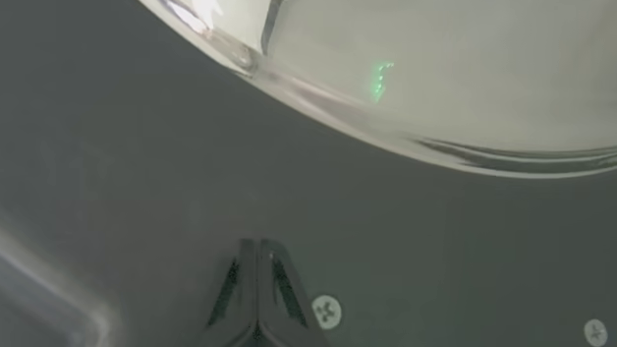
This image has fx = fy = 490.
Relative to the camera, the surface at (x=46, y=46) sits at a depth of 10.7 cm.
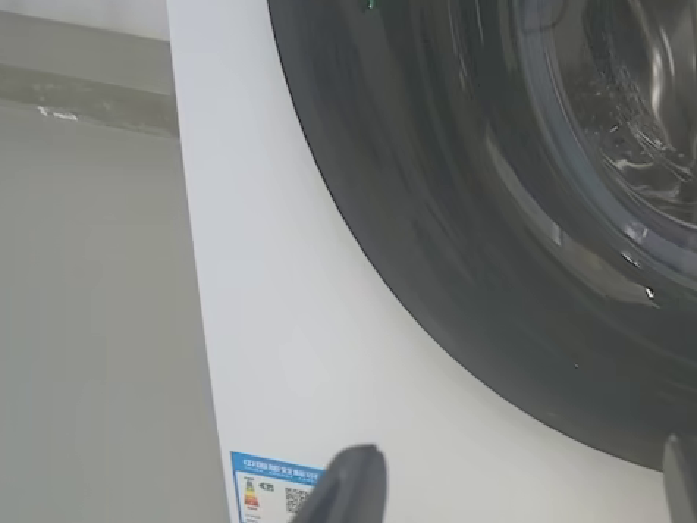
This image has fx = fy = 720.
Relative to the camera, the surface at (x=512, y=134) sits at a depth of 35.3 cm.
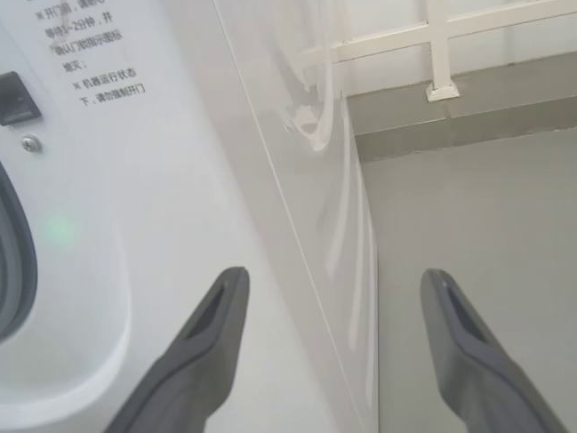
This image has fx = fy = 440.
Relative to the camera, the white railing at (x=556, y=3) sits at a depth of 92.7 cm.
